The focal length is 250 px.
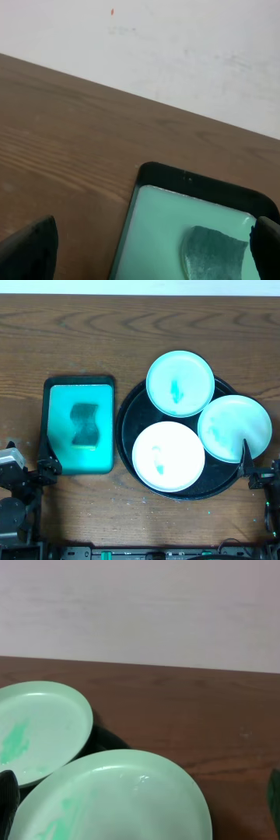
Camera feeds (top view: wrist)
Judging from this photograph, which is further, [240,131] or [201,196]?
[240,131]

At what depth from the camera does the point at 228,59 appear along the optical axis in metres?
0.54

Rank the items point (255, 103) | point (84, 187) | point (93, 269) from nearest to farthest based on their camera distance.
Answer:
point (93, 269) → point (84, 187) → point (255, 103)

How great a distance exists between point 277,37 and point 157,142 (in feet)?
1.08

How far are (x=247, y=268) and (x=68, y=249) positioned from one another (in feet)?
0.64

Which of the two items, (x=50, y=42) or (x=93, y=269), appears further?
(x=50, y=42)

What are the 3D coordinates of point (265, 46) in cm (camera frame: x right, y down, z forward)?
(26.2, -19.5, 50.9)

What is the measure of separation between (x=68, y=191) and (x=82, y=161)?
0.208 feet

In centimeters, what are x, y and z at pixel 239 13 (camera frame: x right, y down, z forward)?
(19.8, -25.3, 49.2)

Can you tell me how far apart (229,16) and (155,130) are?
0.906 ft

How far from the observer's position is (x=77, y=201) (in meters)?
0.31

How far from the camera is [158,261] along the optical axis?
25.9 centimetres

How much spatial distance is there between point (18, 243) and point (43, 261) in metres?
0.02

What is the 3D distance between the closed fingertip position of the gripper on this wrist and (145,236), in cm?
19.9

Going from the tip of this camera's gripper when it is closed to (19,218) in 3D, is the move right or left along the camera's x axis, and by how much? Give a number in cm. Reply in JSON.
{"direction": "left", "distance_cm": 13.1}

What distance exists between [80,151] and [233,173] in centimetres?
26.1

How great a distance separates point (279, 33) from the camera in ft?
1.61

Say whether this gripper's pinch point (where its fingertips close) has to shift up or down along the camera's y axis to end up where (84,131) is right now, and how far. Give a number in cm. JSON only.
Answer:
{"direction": "up", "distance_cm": 4.8}

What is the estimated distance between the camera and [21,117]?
0.43 meters

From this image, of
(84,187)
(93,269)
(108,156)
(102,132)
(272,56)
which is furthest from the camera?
(272,56)

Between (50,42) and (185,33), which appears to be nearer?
(185,33)

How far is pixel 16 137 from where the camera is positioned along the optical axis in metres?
0.38

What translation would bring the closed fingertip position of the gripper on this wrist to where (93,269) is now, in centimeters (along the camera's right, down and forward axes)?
(-4.9, 9.0, 14.9)

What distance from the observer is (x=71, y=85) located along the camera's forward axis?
0.58 metres

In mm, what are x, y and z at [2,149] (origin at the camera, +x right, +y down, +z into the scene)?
(-188, 13, 355)

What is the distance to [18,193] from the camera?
0.983 ft

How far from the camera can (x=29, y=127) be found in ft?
1.35
